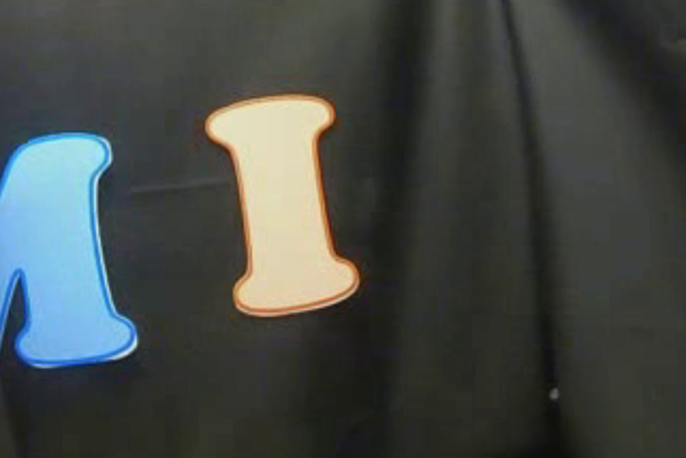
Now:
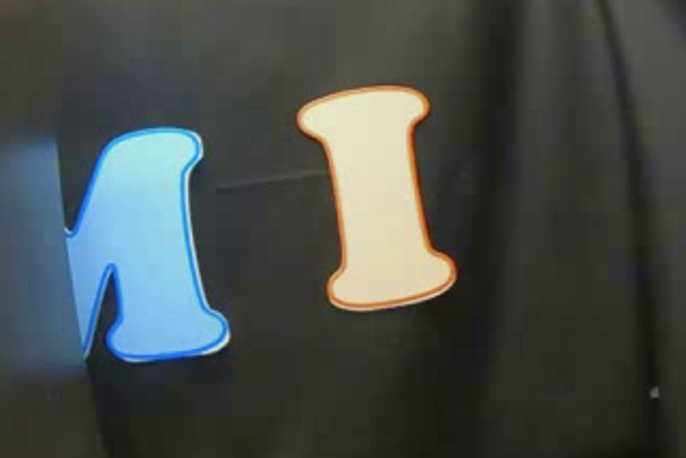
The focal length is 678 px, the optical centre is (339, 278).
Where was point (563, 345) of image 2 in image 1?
[464, 349]
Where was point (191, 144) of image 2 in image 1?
[100, 149]
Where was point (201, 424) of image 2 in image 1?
[110, 429]
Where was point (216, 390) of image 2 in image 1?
[125, 395]
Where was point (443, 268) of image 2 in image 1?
[347, 275]
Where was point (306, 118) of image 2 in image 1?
[214, 125]
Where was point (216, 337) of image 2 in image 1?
[124, 342]
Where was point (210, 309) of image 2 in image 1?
[118, 314]
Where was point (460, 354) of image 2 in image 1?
[364, 358]
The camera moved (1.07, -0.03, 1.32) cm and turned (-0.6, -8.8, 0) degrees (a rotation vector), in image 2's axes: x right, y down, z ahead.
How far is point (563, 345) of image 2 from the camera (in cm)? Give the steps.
Same point in image 1: (464, 349)
Lens distortion: too large to triangulate
Depth ≈ 85.6 cm
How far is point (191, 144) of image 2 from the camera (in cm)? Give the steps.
Same point in image 1: (100, 149)
Lens distortion: too large to triangulate
Depth ≈ 78.5 cm
